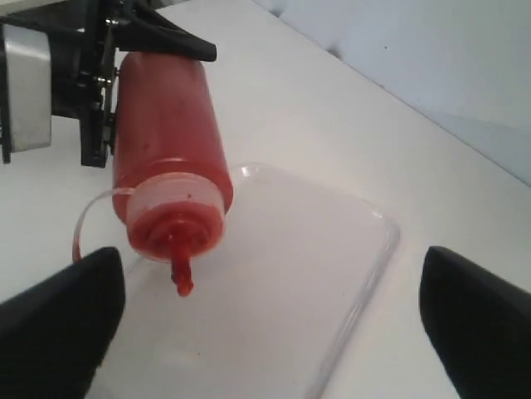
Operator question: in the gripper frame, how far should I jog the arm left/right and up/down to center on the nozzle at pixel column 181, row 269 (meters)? 0.036 meters left, then 0.021 meters down
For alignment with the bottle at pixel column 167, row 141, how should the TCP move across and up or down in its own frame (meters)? 0.049 meters left, then 0.022 meters up
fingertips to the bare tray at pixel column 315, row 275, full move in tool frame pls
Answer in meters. 0.043 meters right, then 0.118 meters down, then 0.191 meters forward
